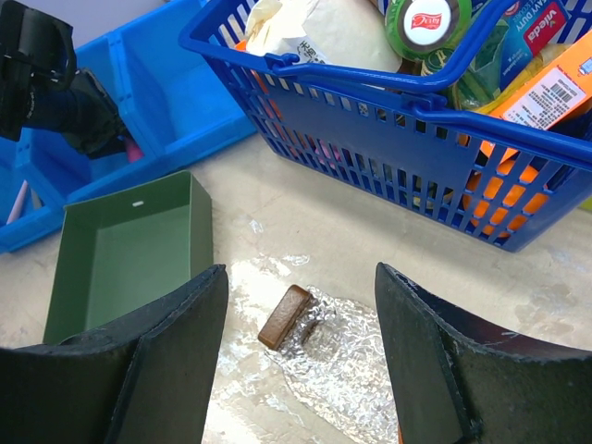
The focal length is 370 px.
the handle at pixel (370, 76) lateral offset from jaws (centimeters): right: 4
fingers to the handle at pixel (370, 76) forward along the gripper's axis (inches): 6
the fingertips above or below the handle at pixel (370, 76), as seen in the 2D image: below
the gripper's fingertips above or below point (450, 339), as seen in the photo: above
